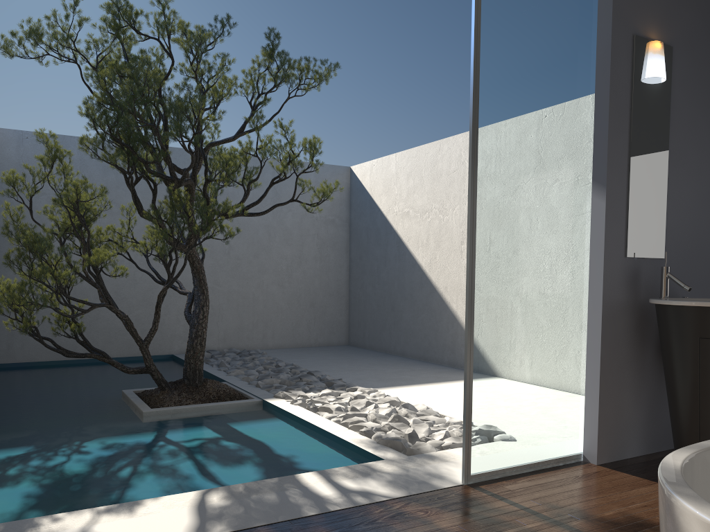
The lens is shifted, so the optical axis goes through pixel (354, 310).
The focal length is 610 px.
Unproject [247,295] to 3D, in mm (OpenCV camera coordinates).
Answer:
(-1532, -214, 8716)

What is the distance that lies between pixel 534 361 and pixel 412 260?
4712mm

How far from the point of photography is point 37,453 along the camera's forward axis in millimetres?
3855

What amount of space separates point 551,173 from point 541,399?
127cm

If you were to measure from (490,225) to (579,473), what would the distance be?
1.47 metres

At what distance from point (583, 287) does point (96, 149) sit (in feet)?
11.0

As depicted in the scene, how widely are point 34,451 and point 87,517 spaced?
1443 millimetres

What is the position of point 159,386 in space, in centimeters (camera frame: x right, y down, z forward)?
(-169, 66, 530)

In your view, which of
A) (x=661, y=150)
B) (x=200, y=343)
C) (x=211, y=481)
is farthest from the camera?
(x=200, y=343)

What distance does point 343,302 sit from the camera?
9.49m

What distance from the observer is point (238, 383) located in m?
6.12

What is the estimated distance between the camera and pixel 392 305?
27.8ft

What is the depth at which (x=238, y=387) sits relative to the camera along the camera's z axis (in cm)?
593

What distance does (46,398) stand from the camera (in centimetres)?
552

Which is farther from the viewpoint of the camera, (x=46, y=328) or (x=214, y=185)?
(x=46, y=328)

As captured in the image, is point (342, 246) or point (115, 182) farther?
point (342, 246)

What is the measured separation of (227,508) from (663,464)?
211cm

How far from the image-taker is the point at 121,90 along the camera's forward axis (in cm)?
382

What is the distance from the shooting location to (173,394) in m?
5.23

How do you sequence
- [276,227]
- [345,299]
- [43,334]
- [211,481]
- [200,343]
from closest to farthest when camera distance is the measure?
[211,481] → [200,343] → [43,334] → [276,227] → [345,299]

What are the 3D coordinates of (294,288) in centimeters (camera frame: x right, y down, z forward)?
(-90, -32, 907)

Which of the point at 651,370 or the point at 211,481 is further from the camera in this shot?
the point at 651,370

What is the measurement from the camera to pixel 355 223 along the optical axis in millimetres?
9312
